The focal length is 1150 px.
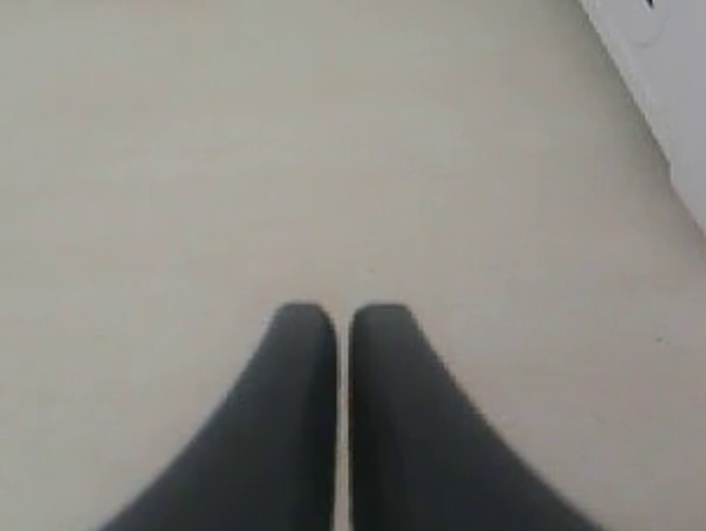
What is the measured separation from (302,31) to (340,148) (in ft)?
0.33

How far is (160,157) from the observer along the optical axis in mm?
465

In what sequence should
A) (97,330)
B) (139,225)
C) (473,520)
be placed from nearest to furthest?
1. (473,520)
2. (97,330)
3. (139,225)

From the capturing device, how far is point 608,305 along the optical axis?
39.2 centimetres

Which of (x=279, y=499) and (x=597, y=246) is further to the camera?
(x=597, y=246)

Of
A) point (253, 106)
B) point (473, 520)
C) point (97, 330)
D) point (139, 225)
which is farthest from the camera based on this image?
point (253, 106)

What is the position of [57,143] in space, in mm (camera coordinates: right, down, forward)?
(-123, -50, 474)

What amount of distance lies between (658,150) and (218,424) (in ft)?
1.29

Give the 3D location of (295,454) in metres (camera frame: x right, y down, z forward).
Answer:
(-0.004, 0.014, 0.086)

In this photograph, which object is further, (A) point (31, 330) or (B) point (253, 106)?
(B) point (253, 106)

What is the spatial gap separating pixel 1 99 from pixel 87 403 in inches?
7.61

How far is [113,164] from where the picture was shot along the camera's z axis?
1.514 feet

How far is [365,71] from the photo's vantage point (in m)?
0.51

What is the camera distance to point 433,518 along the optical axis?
0.08m

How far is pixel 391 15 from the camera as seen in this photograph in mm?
549

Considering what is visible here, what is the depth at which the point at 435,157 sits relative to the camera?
458 millimetres

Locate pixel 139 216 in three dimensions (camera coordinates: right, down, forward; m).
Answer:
(-0.081, -0.019, 0.436)

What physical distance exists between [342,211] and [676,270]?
12.2cm

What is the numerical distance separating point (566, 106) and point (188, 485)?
423 millimetres

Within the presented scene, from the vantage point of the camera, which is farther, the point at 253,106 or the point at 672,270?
the point at 253,106

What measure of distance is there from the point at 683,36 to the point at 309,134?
0.516ft

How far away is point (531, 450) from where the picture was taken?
1.135 ft

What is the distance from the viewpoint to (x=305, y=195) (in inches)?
17.43
